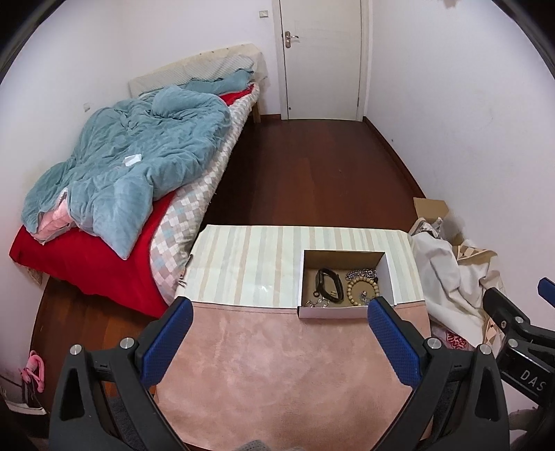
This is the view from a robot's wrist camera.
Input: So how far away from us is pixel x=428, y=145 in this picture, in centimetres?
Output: Looks like 100.5 centimetres.
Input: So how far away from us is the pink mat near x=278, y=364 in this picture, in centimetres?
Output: Looks like 34.6 centimetres.
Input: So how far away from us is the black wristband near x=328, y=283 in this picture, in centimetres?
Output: Looks like 44.7 centimetres.
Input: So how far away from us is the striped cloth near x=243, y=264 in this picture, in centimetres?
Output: Looks like 49.4 centimetres.
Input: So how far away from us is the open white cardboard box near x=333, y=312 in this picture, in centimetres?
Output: Looks like 36.1 centimetres.
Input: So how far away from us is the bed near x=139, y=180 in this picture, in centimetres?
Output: Looks like 48.0 centimetres.
